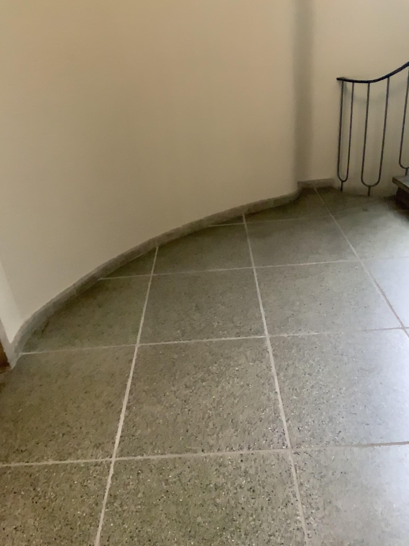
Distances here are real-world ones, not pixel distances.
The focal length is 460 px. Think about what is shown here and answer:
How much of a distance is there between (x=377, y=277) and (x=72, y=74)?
2.10 metres

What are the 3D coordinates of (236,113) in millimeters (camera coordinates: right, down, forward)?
(245, -1143, 3387)

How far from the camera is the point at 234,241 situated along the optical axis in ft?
11.0

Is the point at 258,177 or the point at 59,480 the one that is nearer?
the point at 59,480

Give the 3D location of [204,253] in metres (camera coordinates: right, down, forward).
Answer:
(0.01, -0.09, 3.20)

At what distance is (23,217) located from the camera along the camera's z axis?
7.91ft

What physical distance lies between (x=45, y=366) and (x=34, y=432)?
43 centimetres

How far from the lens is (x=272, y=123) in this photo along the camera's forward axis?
3.53 m

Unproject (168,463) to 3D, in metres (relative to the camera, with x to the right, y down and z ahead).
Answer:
(-0.13, 0.73, 1.71)

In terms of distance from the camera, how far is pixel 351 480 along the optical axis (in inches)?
62.6

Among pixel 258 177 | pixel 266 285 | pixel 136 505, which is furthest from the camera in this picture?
pixel 258 177

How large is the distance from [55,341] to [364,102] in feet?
10.0

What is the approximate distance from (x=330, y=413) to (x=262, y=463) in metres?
0.37

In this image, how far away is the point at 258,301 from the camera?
2623mm

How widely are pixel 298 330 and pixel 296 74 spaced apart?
2283 mm

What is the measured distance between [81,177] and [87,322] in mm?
869

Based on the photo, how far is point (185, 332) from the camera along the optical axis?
2.42 metres

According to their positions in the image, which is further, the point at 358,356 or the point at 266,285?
the point at 266,285

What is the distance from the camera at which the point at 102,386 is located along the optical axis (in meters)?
2.11

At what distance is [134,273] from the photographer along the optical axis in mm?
3049

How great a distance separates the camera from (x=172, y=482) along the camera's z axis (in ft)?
5.37

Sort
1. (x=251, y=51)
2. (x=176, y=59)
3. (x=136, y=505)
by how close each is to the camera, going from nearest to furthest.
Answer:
(x=136, y=505) < (x=176, y=59) < (x=251, y=51)

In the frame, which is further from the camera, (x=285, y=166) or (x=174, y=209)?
(x=285, y=166)
